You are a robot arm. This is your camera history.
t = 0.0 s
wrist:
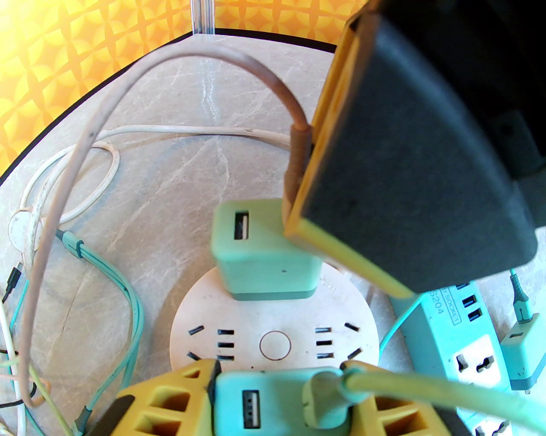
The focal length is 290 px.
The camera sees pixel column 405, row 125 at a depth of 3.2 centimeters.
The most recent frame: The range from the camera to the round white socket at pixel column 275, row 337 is 12.3 centimeters.
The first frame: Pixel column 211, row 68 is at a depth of 33.9 centimeters.
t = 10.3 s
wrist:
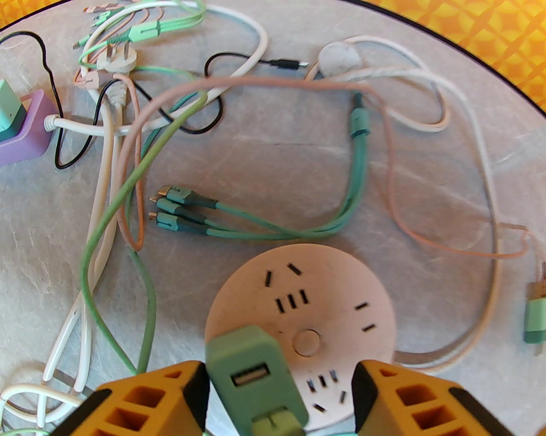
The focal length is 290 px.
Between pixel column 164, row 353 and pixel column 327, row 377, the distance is 9.3 centimeters.
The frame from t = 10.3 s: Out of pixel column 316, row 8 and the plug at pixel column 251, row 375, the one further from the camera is pixel column 316, row 8.
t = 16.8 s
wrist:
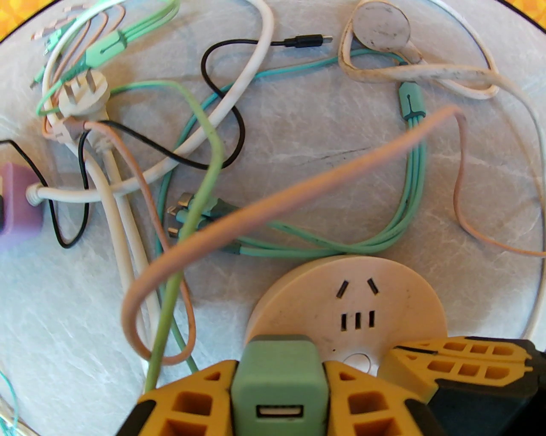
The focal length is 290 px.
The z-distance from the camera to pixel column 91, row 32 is 14.9 centimeters.
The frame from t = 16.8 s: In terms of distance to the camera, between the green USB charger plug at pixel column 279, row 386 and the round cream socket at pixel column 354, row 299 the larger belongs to the round cream socket.
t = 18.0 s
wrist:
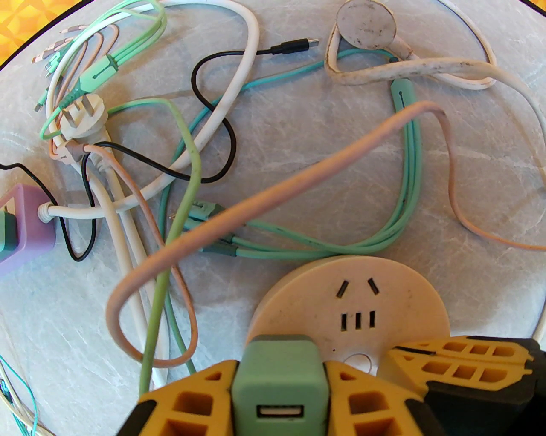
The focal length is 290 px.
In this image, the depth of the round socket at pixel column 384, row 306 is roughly 11.1 centimeters.
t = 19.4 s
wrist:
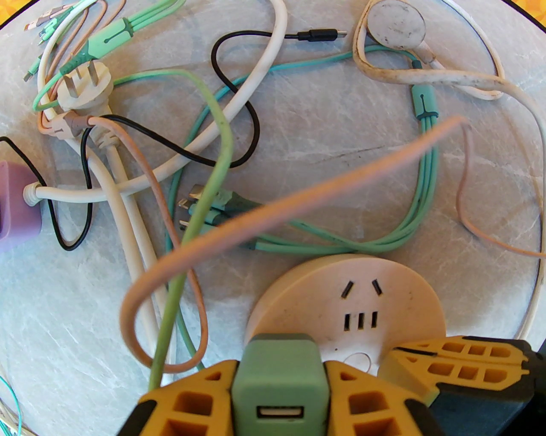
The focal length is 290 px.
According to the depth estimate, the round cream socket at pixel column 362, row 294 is 11.2 centimeters from the camera.
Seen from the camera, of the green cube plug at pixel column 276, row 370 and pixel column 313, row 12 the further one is pixel column 313, row 12.
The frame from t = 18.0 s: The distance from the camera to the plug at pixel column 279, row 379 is 6.5 centimeters.
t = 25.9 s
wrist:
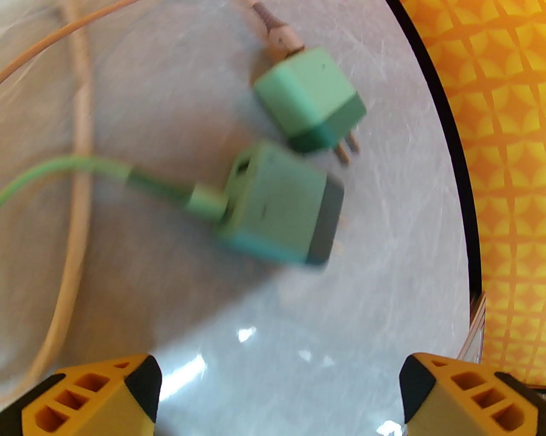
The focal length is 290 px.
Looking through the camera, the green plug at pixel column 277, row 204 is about 10.5 centimeters away.
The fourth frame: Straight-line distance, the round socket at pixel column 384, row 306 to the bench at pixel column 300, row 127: 10.0 centimeters.
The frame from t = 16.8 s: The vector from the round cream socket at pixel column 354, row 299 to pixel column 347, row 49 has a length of 13.6 centimeters.
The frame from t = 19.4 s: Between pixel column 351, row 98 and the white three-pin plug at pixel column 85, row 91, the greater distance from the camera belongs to pixel column 351, row 98.
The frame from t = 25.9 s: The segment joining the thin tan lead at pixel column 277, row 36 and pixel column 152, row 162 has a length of 9.1 centimeters.
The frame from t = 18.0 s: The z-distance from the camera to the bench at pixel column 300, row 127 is 14.8 centimeters.
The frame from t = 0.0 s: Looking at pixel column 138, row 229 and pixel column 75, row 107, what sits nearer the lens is pixel column 138, row 229.
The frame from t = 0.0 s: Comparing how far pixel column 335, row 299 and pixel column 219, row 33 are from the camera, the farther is pixel column 219, row 33.
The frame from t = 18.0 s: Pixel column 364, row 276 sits 11.2 centimeters from the camera.
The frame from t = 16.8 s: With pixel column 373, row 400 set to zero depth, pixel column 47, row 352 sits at 7.4 centimeters.
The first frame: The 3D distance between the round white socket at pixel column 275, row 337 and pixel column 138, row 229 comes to 12.6 centimeters.
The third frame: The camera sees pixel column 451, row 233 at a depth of 14.3 centimeters.
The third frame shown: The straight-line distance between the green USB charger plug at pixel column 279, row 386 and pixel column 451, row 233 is 13.5 centimeters.
